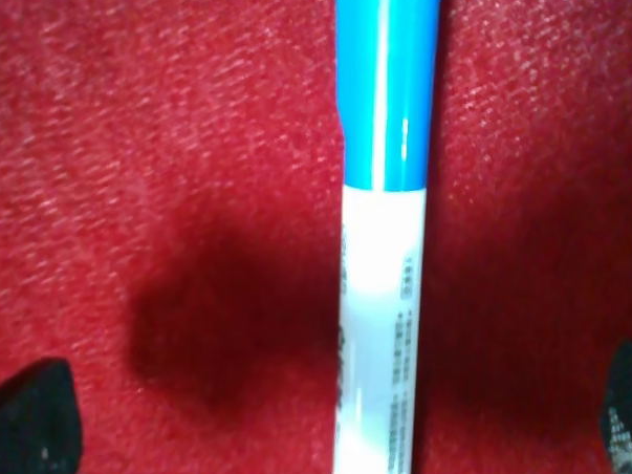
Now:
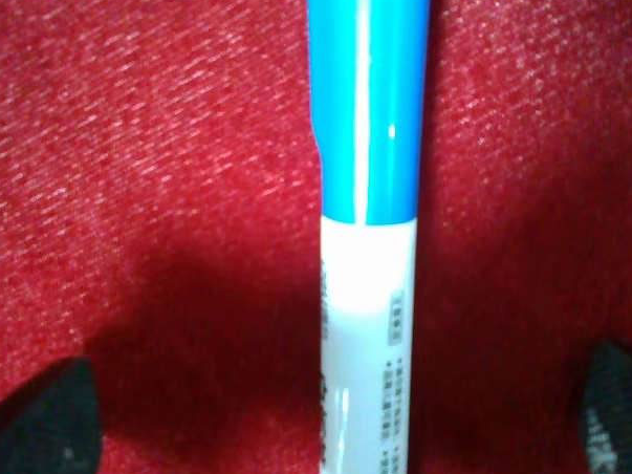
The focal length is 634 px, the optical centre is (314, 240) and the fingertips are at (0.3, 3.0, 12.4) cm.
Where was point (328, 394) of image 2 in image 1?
[346, 344]
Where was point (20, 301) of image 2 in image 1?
[73, 262]
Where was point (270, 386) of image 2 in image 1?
[292, 342]
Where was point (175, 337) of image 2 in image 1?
[209, 296]
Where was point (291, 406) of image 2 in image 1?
[311, 361]
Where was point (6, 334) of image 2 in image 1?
[59, 291]
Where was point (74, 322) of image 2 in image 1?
[120, 282]
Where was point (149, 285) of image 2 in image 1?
[187, 249]
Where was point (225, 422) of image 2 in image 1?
[251, 374]
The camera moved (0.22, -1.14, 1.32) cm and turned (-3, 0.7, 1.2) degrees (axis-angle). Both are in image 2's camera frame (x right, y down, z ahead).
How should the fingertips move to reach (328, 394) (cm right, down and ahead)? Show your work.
Match in image 1: (346, 344)
Lens distortion: small
With the camera's turn undone = (346, 344) rotated by (3, -0.7, -1.2) degrees = (340, 310)
Shift in y = 310 - 394 = -84 px
Pixels from centre = 310 - 240 = 70 px
Depth = (focal length * move down - pixels from centre * move ahead) / shift = (634 * (-1.14) - 70 * 1.32) / (-84) = (-722.76 - 92.4) / (-84) = -815.16 / (-84) = 9.7 cm
Right of the camera = (x - centre x) * depth / focal length = (328 - 314) * 9.7 / 634 = 0.2 cm
Down from the camera = (y - centre y) * depth / focal length = (394 - 240) * 9.7 / 634 = 2.4 cm
Offset = (right, down, depth) - fingertips = (0.2, 2.4, 9.7) - (0.3, 3.0, 12.4) = (-0.1, -0.6, -2.7) cm
Is that point where the fingertips would close? maybe
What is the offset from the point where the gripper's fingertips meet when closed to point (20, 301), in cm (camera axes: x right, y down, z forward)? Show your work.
Match in image 1: (73, 262)
Lens distortion: small
With the camera's turn undone = (73, 262) rotated by (3, -0.7, -1.2) degrees = (64, 234)
Shift in y = 234 - 301 = -67 px
Pixels from centre = 234 - 240 = -6 px
Depth = (focal length * move down - pixels from centre * move ahead) / shift = (634 * (-1.14) - (-6) * 1.32) / (-67) = (-722.76 - (-7.92)) / (-67) = -714.84 / (-67) = 10.7 cm
Right of the camera = (x - centre x) * depth / focal length = (20 - 314) * 10.7 / 634 = -5.0 cm
Down from the camera = (y - centre y) * depth / focal length = (301 - 240) * 10.7 / 634 = 1.0 cm
Offset = (right, down, depth) - fingertips = (-5.0, 1.0, 10.7) - (0.3, 3.0, 12.4) = (-5.3, -2.0, -1.7) cm
Is that point where the fingertips would close? no
